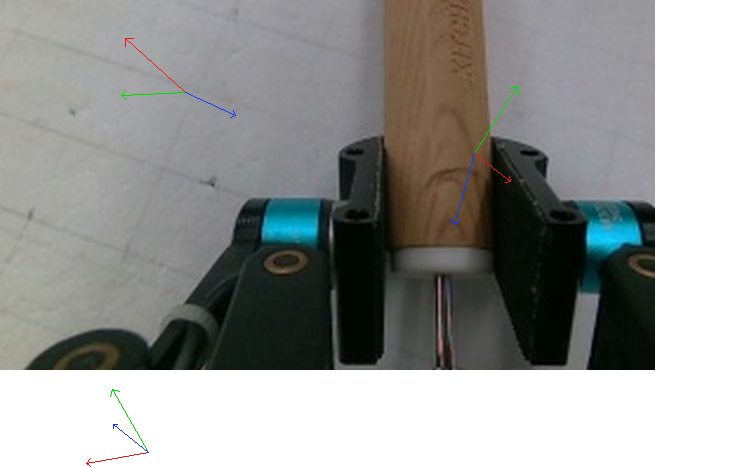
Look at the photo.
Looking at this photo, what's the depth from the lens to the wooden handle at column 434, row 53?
Depth: 3.4 in.
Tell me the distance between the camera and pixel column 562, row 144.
4.3 in or so.
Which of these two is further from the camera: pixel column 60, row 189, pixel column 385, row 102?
Pixel column 60, row 189 is farther.
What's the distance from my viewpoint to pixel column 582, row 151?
I'd estimate 4.2 in.
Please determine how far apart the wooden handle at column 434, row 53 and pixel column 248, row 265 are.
Straight line: 1.9 in.
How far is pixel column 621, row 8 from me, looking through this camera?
Looks like 4.5 in.
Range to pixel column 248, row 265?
I'd estimate 2.7 in.
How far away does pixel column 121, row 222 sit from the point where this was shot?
Roughly 4.6 in from the viewpoint.
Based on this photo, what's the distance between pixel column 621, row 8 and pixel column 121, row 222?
About 4.9 in.
